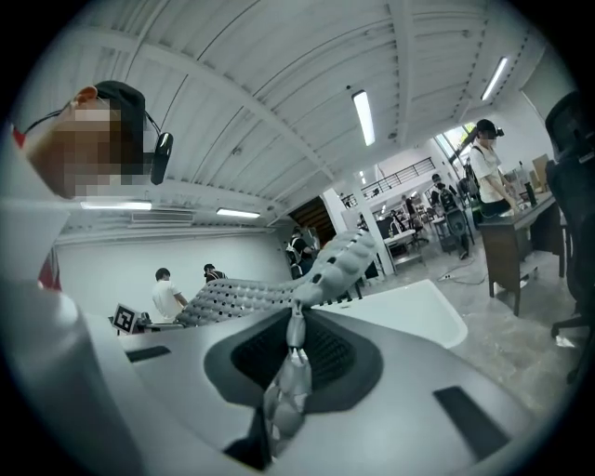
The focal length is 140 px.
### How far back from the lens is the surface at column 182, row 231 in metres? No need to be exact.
approx. 3.1 m

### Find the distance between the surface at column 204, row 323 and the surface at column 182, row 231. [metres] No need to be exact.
approx. 4.1 m

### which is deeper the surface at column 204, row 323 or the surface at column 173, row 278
the surface at column 173, row 278

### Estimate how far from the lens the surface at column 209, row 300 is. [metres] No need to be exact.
approx. 0.4 m

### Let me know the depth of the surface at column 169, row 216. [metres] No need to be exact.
approx. 3.0 m

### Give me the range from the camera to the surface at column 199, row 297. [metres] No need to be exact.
approx. 0.4 m

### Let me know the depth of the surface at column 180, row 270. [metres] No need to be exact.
approx. 2.8 m

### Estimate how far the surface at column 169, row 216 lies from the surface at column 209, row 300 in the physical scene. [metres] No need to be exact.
approx. 4.2 m

